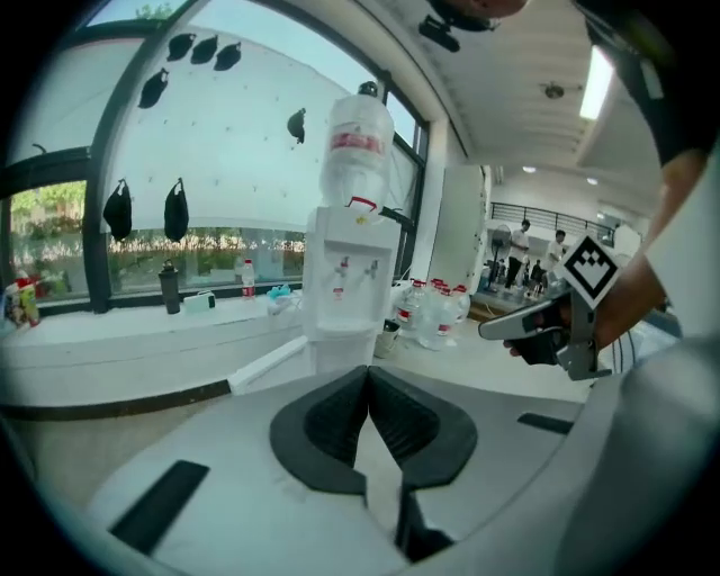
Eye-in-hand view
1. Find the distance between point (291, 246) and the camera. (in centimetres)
106.3 centimetres.
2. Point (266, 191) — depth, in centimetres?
83.0 centimetres.
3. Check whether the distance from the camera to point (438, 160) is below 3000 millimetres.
Yep.
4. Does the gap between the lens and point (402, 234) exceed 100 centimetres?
Yep.
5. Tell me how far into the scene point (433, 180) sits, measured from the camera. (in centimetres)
178.7 centimetres.
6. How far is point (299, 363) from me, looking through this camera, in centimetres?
55.8 centimetres.
